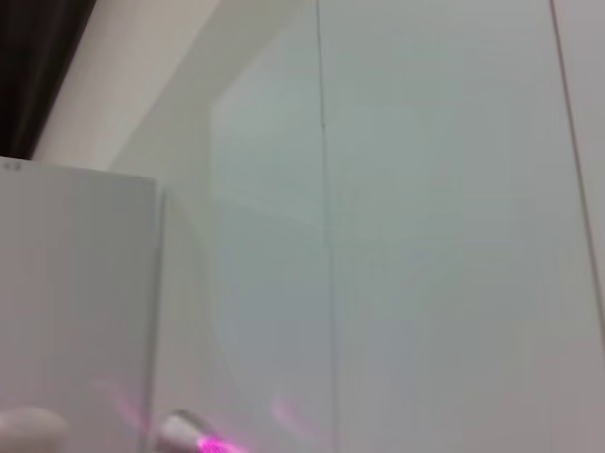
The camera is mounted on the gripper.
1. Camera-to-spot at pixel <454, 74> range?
72.1 centimeters
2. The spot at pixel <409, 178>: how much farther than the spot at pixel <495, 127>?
10.7 centimeters
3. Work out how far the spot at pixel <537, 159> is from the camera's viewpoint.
59.9 centimeters
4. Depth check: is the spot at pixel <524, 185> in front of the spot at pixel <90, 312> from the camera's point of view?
Yes
